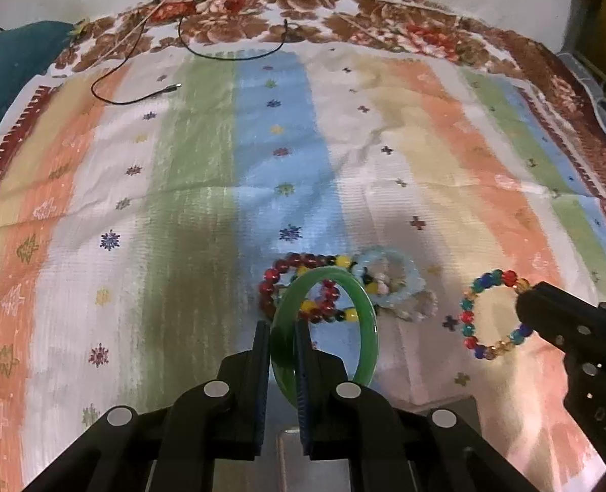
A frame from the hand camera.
How far from the camera would you say the cloth near (185, 204) is, in millimetres? Reply in plain English. It may not be in the frame, in which case answer "NOT_FOUND".
316mm, roughly.
